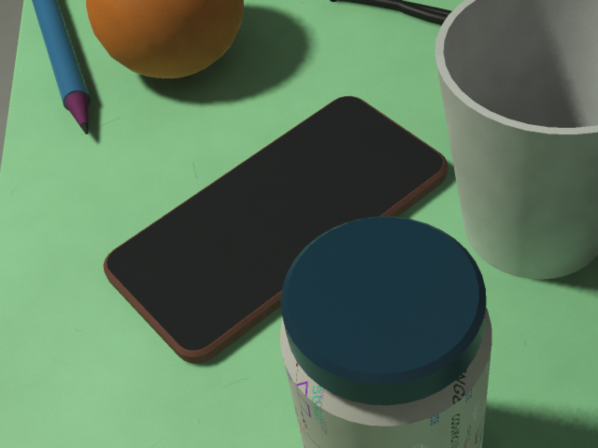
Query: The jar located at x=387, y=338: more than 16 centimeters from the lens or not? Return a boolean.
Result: true
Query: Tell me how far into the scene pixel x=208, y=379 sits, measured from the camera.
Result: 36.7 centimeters
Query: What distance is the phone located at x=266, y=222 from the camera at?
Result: 40.5 centimeters
